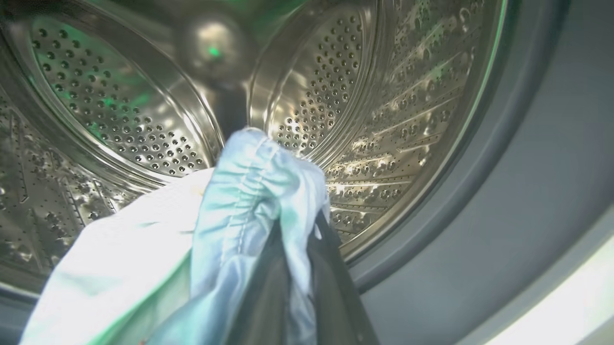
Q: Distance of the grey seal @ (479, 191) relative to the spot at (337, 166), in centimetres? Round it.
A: around 29 cm
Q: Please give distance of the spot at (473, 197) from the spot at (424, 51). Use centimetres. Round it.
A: around 23 cm
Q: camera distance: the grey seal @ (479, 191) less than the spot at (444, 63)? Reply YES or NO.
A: YES
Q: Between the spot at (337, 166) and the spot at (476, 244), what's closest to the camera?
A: the spot at (476, 244)
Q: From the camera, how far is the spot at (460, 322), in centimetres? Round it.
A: around 11 cm
